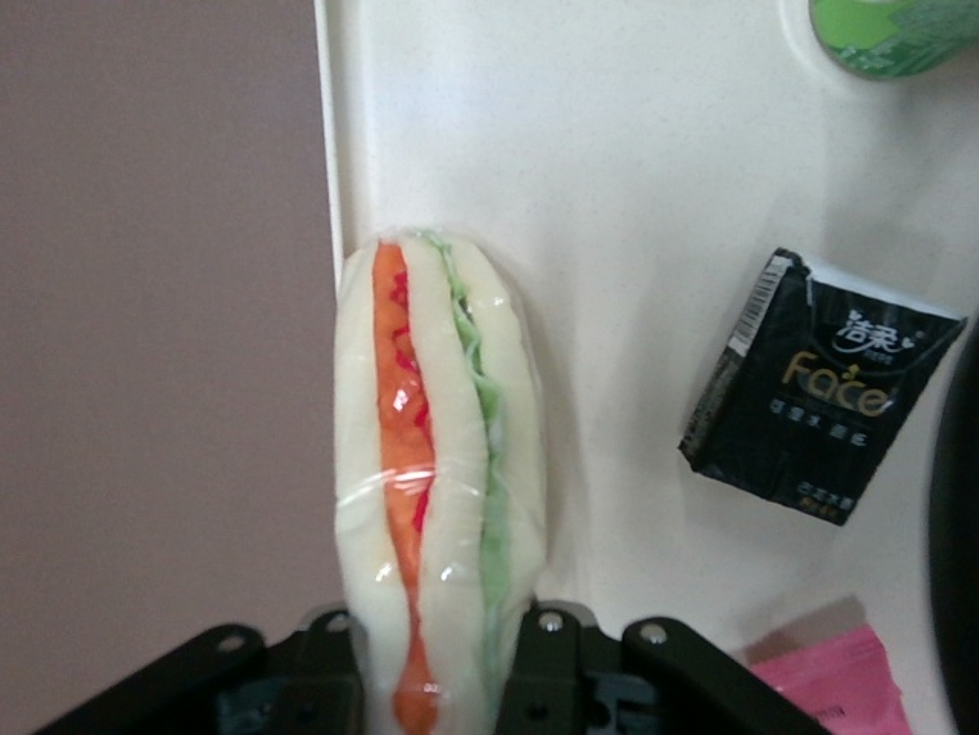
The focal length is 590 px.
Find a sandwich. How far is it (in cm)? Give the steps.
Position in the image: (435, 490)
Edges: (336, 484), (546, 481)
Size in pixels = √((546 − 336)² + (484 − 481)²) = 210 px
True size ≈ 4.6 cm
Depth = focal length × true size ÷ size in pixels = 590 × 4.6 ÷ 210 = 12.9 cm
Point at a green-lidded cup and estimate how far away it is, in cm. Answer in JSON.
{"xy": [895, 32], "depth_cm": 14.7}
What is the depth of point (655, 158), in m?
0.19
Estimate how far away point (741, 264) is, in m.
0.19
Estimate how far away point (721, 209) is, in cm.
18.7
